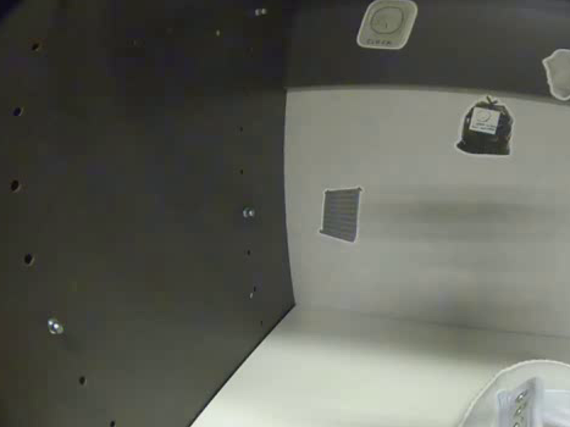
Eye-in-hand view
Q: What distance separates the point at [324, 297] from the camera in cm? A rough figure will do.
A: About 34 cm.
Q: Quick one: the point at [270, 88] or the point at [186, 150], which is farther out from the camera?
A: The point at [270, 88].
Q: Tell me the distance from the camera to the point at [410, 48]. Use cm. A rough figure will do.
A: About 25 cm.
